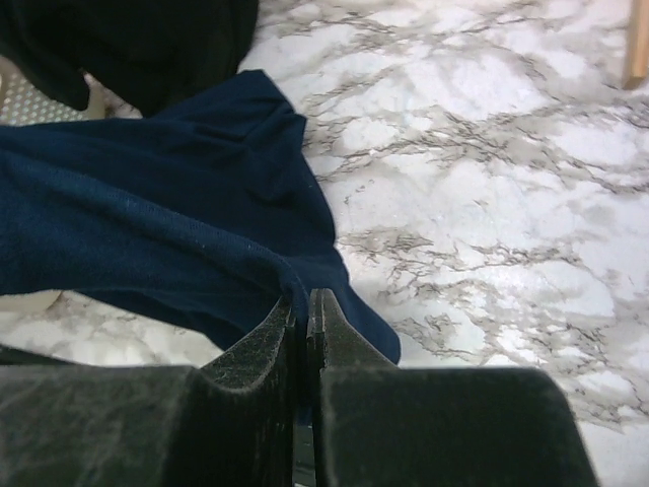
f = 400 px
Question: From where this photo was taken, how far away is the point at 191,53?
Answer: Maybe 488 mm.

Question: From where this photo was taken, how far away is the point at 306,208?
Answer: Maybe 453 mm.

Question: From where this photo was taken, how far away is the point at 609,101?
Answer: Maybe 419 mm.

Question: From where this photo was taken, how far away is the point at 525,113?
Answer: Maybe 440 mm.

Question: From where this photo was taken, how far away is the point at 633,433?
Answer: Maybe 357 mm.

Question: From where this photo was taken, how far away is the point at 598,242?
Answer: Maybe 395 mm.

